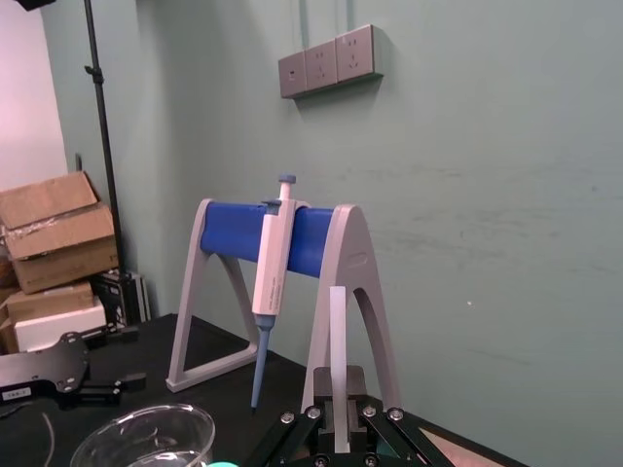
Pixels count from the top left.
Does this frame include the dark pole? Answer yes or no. yes
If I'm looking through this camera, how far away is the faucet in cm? not in the image
